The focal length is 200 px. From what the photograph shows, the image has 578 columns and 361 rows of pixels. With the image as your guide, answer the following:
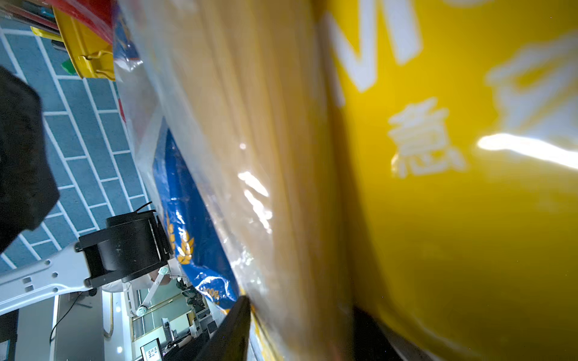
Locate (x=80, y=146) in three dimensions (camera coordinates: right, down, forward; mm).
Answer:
(-479, -85, 457)

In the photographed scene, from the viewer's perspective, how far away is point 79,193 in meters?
0.49

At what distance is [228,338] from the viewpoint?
0.223 feet

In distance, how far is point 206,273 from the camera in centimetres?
12.6

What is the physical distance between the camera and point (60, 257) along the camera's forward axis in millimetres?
244

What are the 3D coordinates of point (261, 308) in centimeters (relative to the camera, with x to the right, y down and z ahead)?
(-1.2, 4.4, 7.9)

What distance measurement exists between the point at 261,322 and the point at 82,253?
295 millimetres

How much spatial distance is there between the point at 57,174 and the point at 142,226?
0.36m

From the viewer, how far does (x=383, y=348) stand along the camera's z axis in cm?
6.3

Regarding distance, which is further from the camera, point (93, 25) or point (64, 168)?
point (64, 168)

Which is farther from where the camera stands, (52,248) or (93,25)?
(52,248)

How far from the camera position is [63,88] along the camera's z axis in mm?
407

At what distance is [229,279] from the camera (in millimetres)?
126

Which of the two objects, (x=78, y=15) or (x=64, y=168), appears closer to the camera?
(x=78, y=15)

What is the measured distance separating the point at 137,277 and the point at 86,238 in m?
0.07

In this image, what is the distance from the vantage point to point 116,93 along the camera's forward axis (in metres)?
0.46

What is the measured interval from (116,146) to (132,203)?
0.16 metres

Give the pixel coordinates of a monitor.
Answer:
(150, 348)
